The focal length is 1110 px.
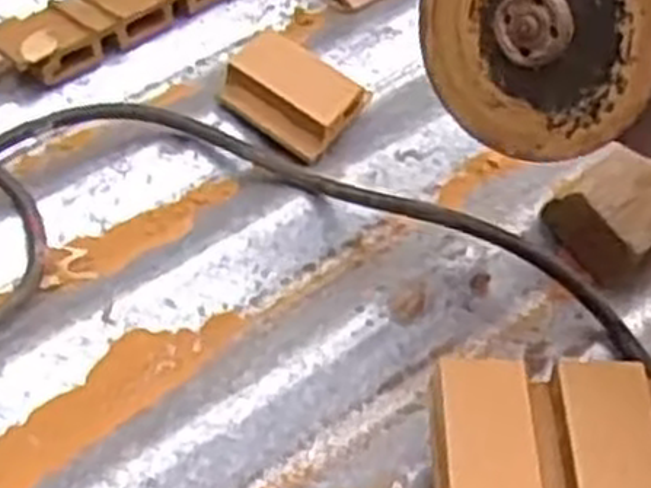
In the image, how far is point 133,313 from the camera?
53.2 centimetres

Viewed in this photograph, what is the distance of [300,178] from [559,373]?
182 millimetres

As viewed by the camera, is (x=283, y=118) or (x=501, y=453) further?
(x=283, y=118)

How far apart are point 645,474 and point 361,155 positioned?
23.2 cm

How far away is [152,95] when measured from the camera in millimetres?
640

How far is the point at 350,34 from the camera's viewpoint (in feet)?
2.178

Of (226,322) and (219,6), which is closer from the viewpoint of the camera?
(226,322)

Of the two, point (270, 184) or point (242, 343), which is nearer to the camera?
point (242, 343)

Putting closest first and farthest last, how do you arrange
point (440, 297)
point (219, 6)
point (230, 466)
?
1. point (230, 466)
2. point (440, 297)
3. point (219, 6)

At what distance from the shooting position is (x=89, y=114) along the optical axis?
1.904ft

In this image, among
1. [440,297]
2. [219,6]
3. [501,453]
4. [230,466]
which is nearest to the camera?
[501,453]

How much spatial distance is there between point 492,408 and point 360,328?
0.096 meters

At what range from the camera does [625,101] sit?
407 millimetres

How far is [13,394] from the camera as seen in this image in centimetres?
50.4

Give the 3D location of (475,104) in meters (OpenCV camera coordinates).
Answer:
(0.059, -0.056, 0.444)

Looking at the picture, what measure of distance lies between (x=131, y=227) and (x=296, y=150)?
3.91 inches

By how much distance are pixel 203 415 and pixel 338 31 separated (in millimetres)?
272

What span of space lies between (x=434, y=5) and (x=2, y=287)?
257 mm

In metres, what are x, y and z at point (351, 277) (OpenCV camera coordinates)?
(0.013, 0.017, 0.565)

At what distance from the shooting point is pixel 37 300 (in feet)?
1.743

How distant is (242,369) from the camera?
0.520 metres

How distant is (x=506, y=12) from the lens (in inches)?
16.63

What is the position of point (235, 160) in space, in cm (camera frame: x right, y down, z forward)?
(-5.0, -4.6, 60.8)
